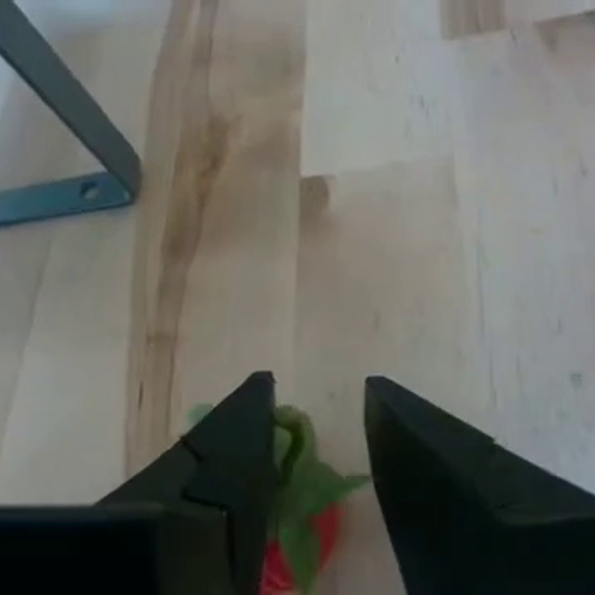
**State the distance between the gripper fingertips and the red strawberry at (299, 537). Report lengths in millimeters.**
32

